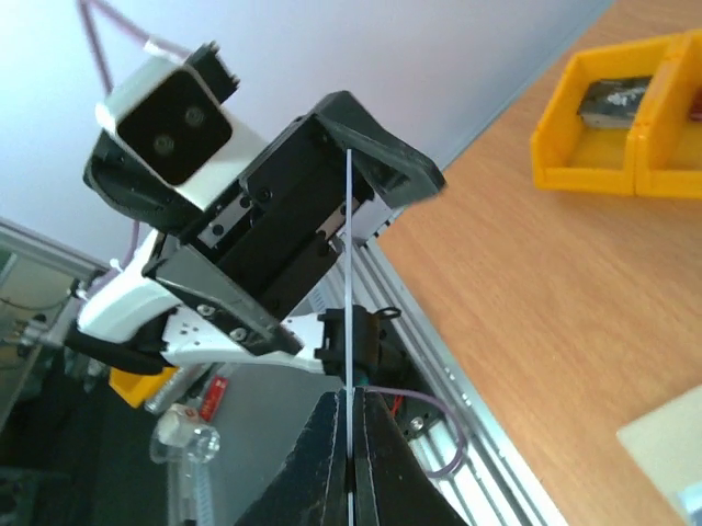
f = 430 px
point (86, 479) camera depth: 114.5 inches.
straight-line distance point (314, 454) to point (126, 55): 24.4 inches.
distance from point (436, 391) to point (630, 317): 9.5 inches.
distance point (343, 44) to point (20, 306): 28.3 inches.
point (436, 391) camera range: 22.1 inches.
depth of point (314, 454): 2.5 inches.
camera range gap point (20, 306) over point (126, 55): 8.8 inches.
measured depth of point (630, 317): 17.7 inches.
